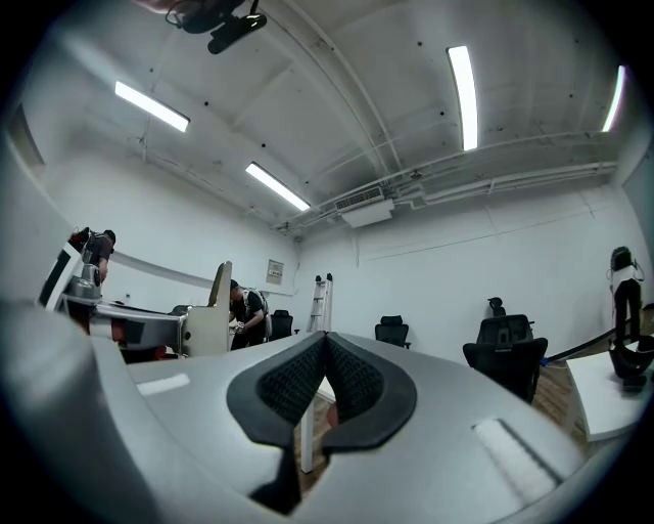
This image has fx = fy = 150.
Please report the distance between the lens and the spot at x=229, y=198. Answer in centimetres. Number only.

818.7

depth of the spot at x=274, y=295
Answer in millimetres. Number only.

10540

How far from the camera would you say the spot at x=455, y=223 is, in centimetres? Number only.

636.3

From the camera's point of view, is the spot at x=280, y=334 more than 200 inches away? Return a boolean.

True

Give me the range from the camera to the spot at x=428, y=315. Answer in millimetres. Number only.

6139

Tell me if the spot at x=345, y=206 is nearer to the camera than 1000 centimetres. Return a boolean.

True

